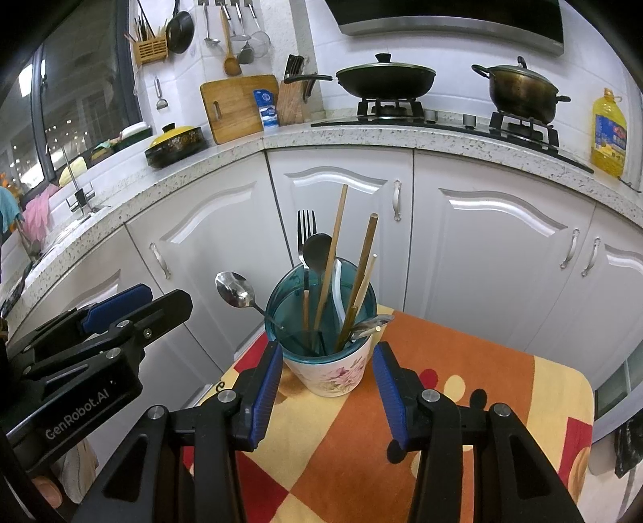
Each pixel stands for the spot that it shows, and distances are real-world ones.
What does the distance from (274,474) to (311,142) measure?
67.9 centimetres

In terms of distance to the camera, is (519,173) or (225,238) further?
(225,238)

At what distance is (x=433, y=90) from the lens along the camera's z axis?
0.703m

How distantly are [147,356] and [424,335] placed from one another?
668 millimetres

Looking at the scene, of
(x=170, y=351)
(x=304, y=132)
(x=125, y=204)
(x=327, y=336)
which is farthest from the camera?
(x=170, y=351)

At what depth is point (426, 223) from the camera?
22.09 inches

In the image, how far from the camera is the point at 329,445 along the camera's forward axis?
26.0 cm

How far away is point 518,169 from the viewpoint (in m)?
0.342

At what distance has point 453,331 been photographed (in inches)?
14.04

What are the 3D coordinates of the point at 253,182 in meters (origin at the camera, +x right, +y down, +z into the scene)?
(-0.215, -0.316, 0.692)

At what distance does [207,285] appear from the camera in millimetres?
666

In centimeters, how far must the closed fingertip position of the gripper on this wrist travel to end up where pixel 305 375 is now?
14.5

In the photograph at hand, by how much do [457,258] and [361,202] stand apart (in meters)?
0.292

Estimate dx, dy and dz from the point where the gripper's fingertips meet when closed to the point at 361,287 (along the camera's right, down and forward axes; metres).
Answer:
(0.030, -0.035, 0.072)

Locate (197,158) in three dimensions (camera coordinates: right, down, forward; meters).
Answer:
(-0.367, -0.368, 0.580)

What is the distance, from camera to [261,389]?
3.12 inches

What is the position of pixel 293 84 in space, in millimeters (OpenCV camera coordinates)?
(-125, -827, 769)

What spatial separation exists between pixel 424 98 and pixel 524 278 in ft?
2.666

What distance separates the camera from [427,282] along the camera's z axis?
26.42 inches

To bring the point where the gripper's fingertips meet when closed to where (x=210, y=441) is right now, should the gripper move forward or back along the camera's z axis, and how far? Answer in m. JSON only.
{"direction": "back", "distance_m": 0.077}

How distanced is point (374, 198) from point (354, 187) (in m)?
0.062

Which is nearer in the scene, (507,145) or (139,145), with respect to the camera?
(507,145)

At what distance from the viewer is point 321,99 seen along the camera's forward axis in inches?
37.84

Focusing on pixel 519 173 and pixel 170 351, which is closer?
pixel 519 173

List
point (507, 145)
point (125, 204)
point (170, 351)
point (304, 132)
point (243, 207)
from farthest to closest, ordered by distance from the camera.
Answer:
point (243, 207), point (170, 351), point (304, 132), point (125, 204), point (507, 145)

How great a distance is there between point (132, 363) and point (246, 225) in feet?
2.330

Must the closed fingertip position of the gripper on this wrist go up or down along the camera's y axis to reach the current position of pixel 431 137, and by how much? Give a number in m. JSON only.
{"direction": "up", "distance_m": 0.334}
